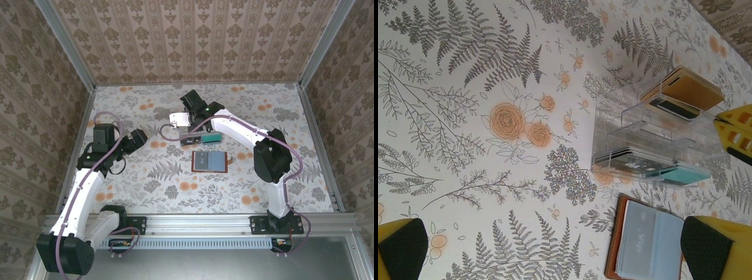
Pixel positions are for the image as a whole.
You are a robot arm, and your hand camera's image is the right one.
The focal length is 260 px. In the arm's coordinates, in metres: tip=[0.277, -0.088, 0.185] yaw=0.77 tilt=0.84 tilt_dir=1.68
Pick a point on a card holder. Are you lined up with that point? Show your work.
Card holder: at (647, 244)
Spot straight below the gripper: (443, 201)
Offset right in the picture ≈ 0.267 m
Offset up in the picture ≈ -0.072 m
Picture right, in the arm's axes = (cos(yaw), sin(yaw)) = (cos(0.77), sin(0.77)) = (0.718, 0.696)
Picture up, in the arm's axes = (-sin(yaw), cos(yaw)) = (-0.696, 0.718)
Move = offset right × picture right + offset up × picture up = 0.267 × (0.718, 0.696) + (-0.072) × (-0.696, 0.718) = (0.242, 0.134) m
New position = tip + move = (0.277, -0.088) + (0.242, 0.134) = (0.519, 0.046) m
Distance to move = √(0.242² + 0.134²) = 0.277 m
Lined up (within 0.02 m)? 0.277 ≥ 0.02, so no
